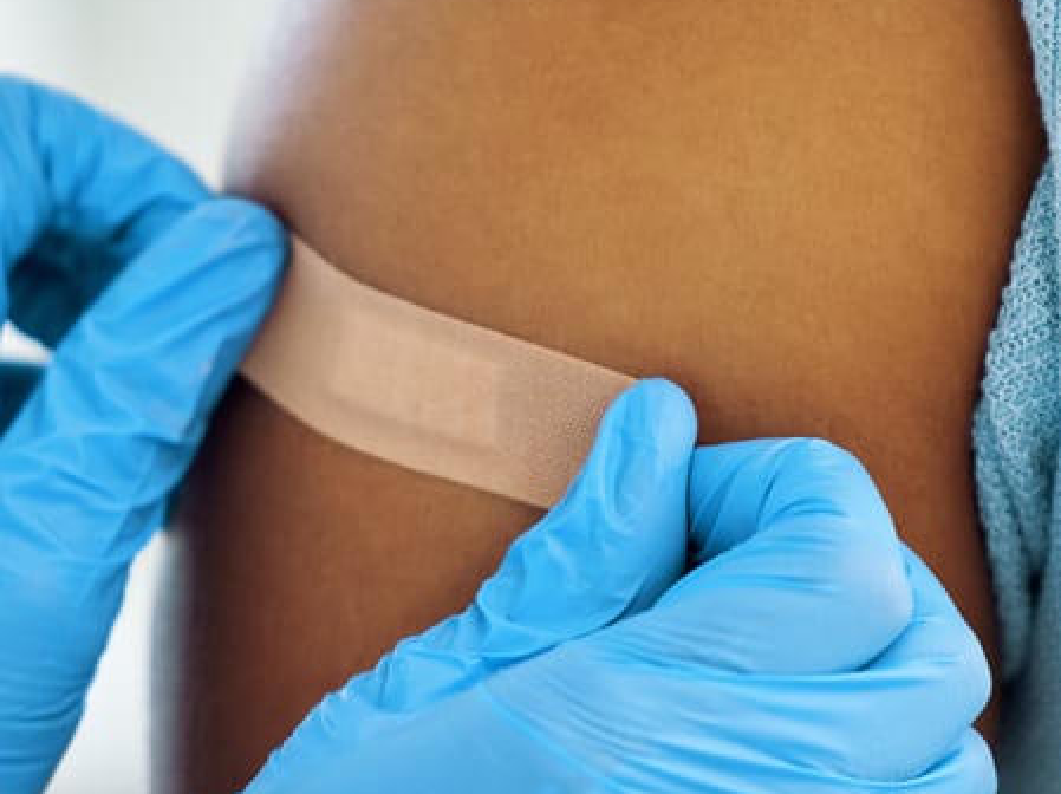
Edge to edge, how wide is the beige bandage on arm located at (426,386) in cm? 2.1
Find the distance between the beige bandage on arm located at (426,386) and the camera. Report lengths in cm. 40.7
